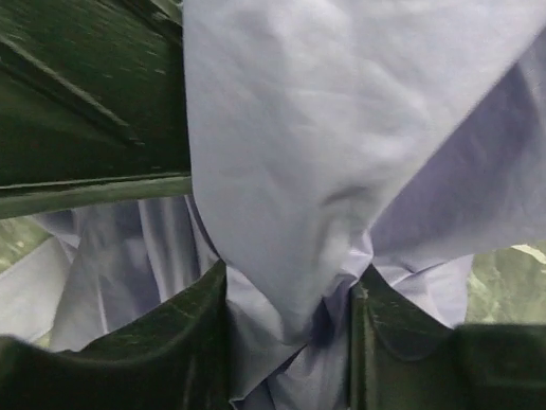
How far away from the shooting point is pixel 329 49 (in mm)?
83

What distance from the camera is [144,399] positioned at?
5.9 cm

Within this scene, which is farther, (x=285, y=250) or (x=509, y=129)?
(x=509, y=129)

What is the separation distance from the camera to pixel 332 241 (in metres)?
0.100

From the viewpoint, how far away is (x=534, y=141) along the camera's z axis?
0.490 feet

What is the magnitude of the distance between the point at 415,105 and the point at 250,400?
0.091 meters

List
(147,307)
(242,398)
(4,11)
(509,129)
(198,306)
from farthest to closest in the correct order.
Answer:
(147,307)
(509,129)
(242,398)
(198,306)
(4,11)

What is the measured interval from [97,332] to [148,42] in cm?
14.2

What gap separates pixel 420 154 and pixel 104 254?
0.434 feet

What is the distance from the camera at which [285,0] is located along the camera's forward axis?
0.079 metres

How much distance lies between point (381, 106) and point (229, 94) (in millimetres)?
29

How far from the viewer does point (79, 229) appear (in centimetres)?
18.3

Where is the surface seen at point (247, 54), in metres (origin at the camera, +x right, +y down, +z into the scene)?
(-0.004, -0.027, 0.082)

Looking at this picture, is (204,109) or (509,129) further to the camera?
(509,129)

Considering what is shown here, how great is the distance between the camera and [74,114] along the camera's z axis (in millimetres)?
80

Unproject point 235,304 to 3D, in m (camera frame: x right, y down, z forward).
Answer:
(-0.009, 0.024, 0.112)

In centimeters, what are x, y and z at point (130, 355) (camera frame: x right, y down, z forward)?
(-1.9, 2.1, 6.5)

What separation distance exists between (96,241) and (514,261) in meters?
0.159

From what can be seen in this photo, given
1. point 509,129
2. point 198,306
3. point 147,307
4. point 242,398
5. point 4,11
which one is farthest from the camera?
point 147,307

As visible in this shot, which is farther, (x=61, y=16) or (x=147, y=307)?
(x=147, y=307)

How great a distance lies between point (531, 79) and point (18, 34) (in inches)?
5.86

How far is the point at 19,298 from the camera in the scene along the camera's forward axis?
0.196m

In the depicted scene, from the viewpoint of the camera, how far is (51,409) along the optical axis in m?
0.046
